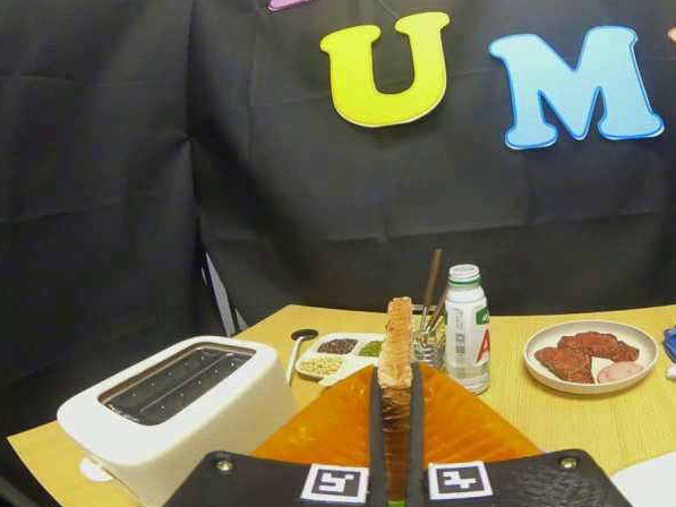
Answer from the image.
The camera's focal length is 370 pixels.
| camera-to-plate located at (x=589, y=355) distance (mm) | 432 |
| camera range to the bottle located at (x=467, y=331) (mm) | 420 |
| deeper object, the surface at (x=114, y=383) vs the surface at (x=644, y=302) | surface at (x=644, y=302) |
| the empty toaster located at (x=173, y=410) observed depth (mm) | 238 |
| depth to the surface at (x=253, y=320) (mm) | 1071 |
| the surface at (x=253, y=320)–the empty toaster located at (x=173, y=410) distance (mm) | 848 |
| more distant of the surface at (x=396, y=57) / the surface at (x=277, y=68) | surface at (x=277, y=68) |
